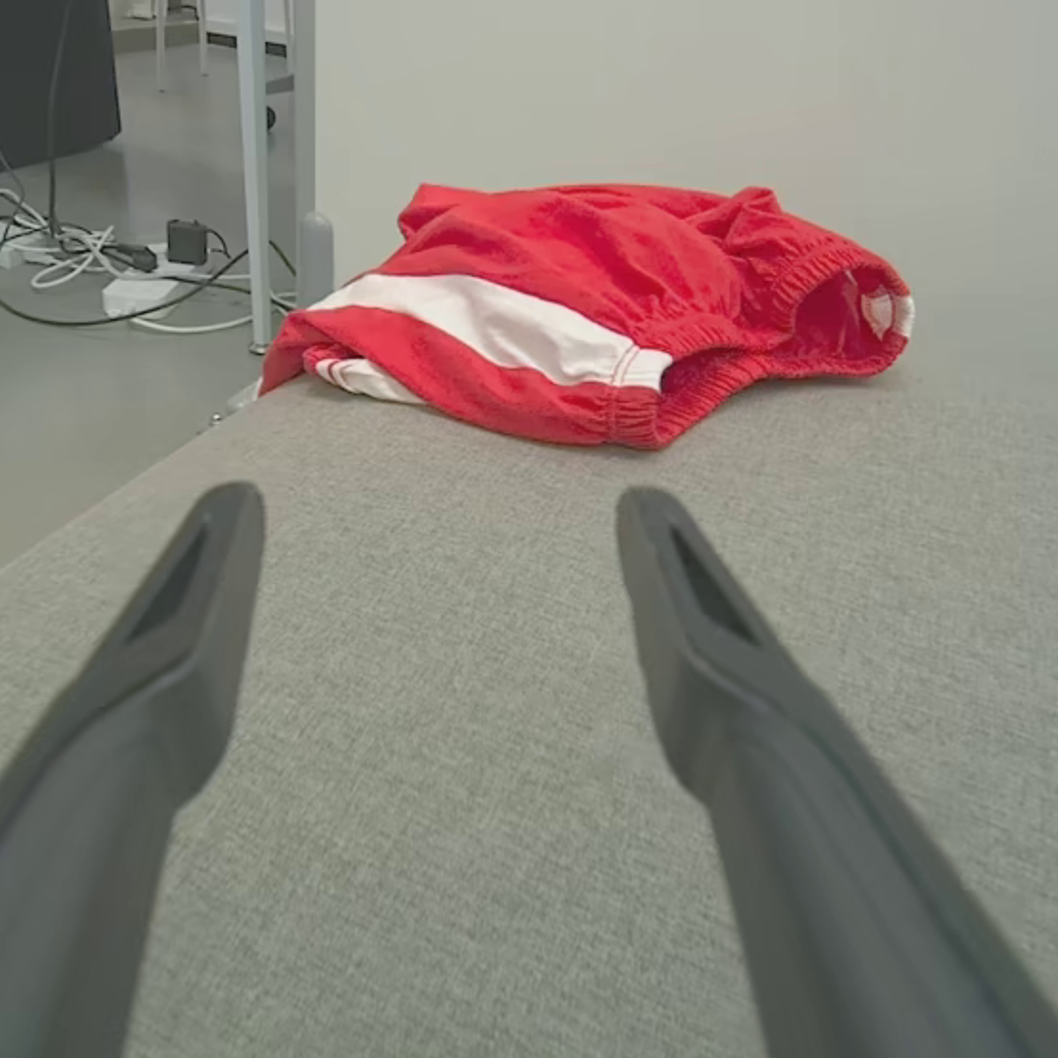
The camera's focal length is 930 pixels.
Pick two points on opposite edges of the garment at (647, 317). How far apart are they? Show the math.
True size ≈ 27.7 cm
Edges: (312, 307), (910, 325)
Apparent size = √((910 - 312)² + (325 - 307)²) = 598 px
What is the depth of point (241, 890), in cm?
21.7
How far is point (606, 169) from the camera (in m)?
0.853
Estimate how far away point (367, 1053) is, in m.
0.189
